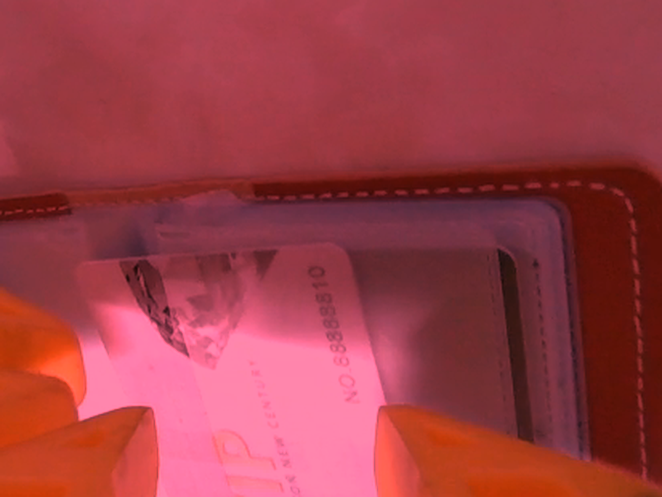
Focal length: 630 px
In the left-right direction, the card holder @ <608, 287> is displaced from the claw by 2 inches right.
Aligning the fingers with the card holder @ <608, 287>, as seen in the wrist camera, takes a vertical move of 1 inch up.
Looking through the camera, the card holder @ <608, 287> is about 3 inches away.
